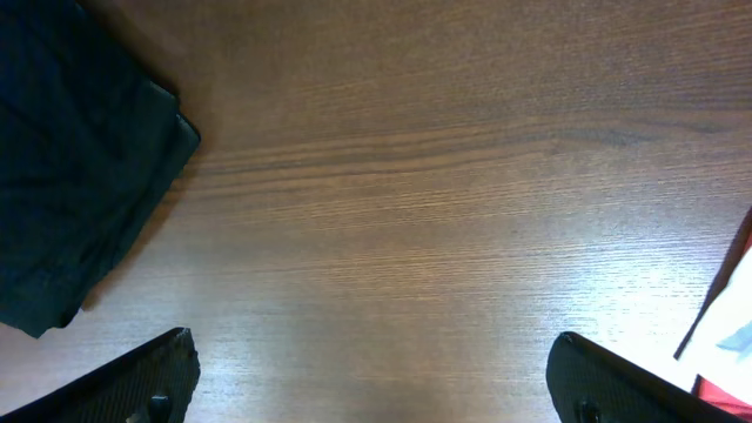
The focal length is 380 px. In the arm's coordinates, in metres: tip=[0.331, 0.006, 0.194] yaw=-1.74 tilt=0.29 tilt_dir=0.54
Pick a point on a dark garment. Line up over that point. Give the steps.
Dark garment: at (100, 140)
Spot straight below the gripper: (426, 201)
Error right in the image ≈ -0.286 m
Error up in the image ≈ 0.045 m
Image right, in the arm's axes = (cos(yaw), sin(yaw)) = (cos(-1.74), sin(-1.74)) = (-0.168, -0.986)
Image up, in the arm's axes = (-sin(yaw), cos(yaw)) = (0.986, -0.168)
Move = error right * image right + error up * image up = -0.286 * (-0.168, -0.986) + 0.045 * (0.986, -0.168) = (0.092, 0.274) m
New position = tip + move = (0.331, 0.006) + (0.092, 0.274) = (0.423, 0.280) m
Length of the move = sqrt(0.092^2 + 0.274^2) = 0.289 m
Lined up before the move (within 0.02 m)? 0.289 >= 0.02, so no
